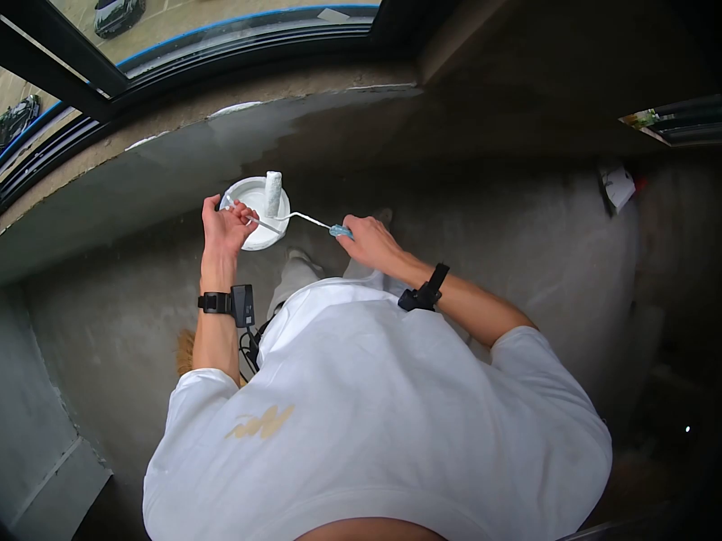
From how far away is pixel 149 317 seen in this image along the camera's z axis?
1.41m

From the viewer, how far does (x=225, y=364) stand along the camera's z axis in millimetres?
399

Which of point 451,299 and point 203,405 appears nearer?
point 203,405

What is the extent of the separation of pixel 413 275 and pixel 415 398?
0.26 metres

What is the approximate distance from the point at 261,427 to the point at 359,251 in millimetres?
339

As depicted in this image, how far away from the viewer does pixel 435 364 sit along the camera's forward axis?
27.8 cm

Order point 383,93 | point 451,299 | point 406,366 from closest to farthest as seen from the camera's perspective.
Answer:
point 406,366
point 451,299
point 383,93

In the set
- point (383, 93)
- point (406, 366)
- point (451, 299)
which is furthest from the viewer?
point (383, 93)

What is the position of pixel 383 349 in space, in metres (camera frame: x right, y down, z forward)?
(0.027, 0.091, 0.313)

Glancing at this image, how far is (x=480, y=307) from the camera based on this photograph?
0.41 meters

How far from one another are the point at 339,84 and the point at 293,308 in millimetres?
464

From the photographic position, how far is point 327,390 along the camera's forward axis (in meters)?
0.25

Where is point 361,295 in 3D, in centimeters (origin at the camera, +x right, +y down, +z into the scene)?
(0.2, 4.4, 50.1)

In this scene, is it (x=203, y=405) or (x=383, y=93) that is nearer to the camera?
(x=203, y=405)

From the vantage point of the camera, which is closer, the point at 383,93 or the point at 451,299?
the point at 451,299

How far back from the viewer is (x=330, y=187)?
4.434ft

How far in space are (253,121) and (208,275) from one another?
36.3 cm

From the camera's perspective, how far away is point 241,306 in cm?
41.7

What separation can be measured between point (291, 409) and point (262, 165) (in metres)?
0.83

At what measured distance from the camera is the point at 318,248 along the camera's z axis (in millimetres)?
1679

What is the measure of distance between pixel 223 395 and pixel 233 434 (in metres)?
0.15

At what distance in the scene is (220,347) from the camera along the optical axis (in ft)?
1.32

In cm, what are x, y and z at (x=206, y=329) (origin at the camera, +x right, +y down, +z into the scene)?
(-25.3, 10.2, 40.3)
